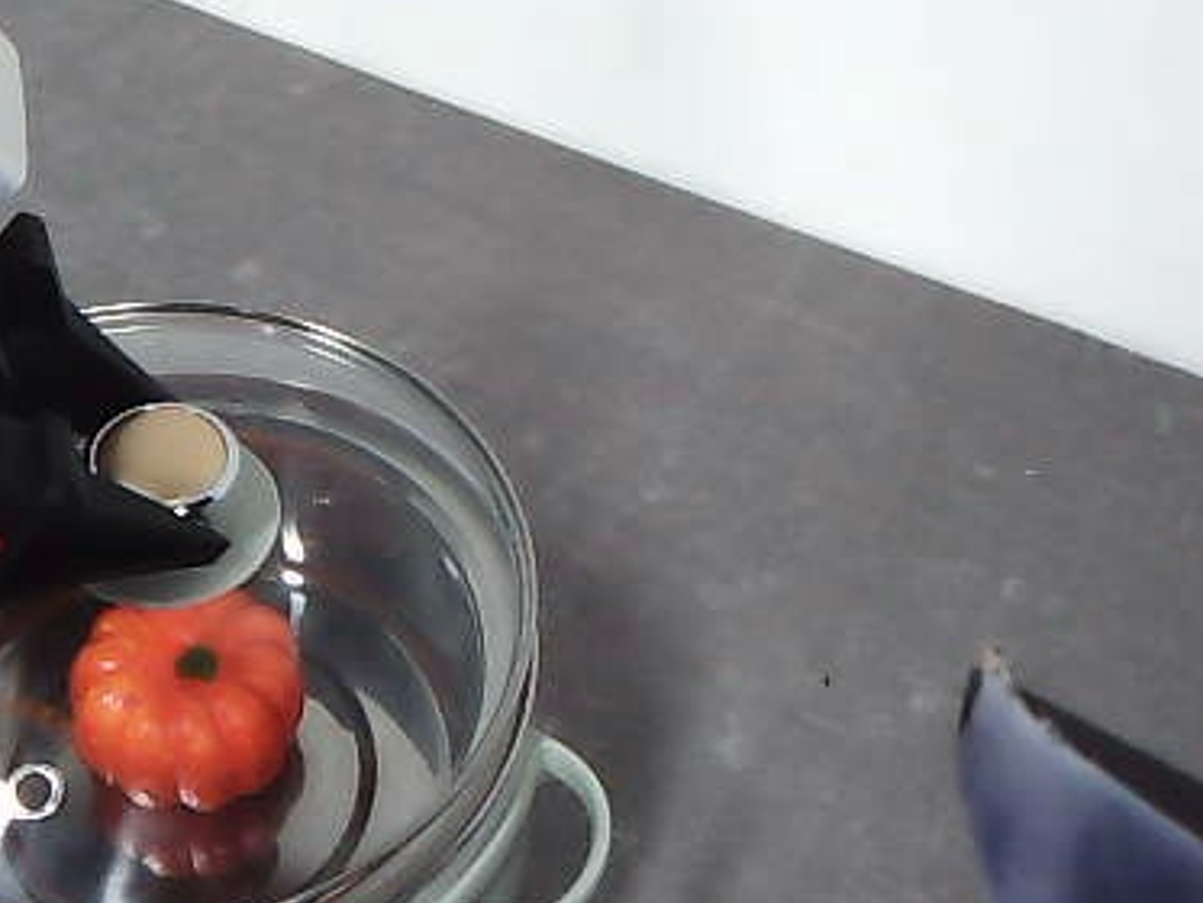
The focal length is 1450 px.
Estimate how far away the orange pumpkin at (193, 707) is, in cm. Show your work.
Actual span ≈ 7.9 cm
Endpoints: (68, 723), (302, 694)
Apparent span = √((302 − 68)² + (723 − 694)²) = 236 px
Depth = focal length × actual span / apparent span = 1450 × 7.9 / 236 = 48.5 cm
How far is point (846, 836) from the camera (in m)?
0.580
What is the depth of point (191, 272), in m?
0.785
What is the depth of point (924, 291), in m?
0.812
